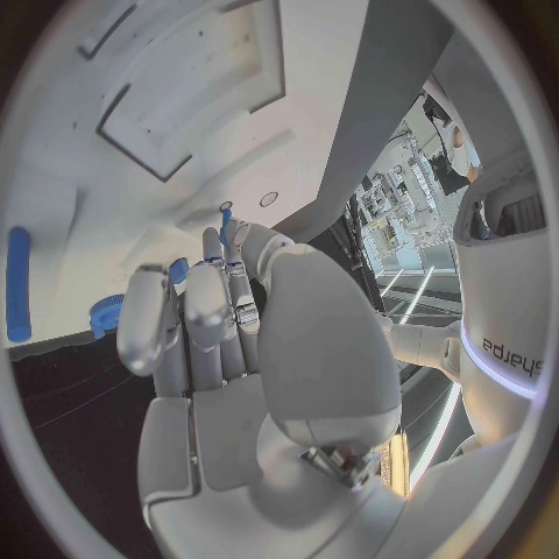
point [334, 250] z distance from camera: 68.5 cm
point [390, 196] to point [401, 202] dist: 23.8 cm
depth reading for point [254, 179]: 12.7 cm
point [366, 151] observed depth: 18.6 cm
